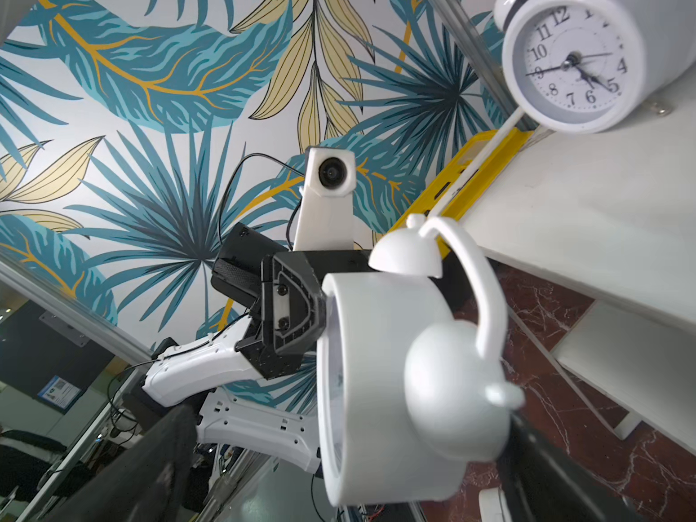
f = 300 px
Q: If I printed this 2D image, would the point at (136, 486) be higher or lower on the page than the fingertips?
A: lower
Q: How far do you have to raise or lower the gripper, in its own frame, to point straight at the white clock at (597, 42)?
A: up 0.107 meters
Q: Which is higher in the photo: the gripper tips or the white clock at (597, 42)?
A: the white clock at (597, 42)
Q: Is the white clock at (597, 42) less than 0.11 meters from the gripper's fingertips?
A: no
